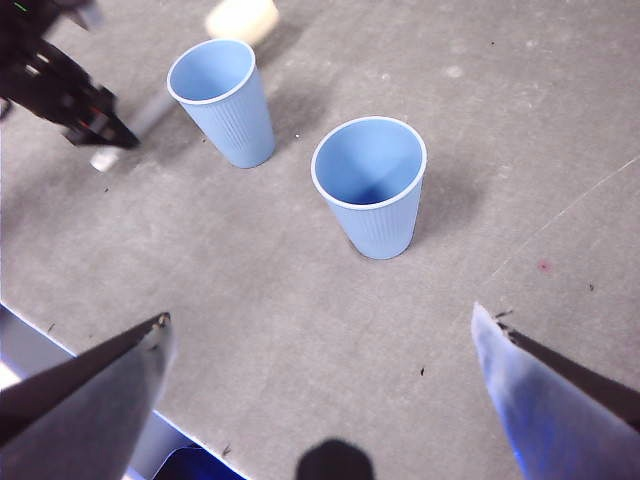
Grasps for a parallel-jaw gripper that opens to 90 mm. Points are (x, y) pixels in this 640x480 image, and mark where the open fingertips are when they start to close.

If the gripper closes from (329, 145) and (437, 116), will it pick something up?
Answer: No

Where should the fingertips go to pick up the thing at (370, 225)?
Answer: [[315, 195], [431, 171]]

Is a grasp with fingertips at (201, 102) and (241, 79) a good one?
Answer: No

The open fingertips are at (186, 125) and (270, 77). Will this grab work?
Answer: Yes

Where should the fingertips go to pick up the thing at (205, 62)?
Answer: [[181, 116], [266, 73]]

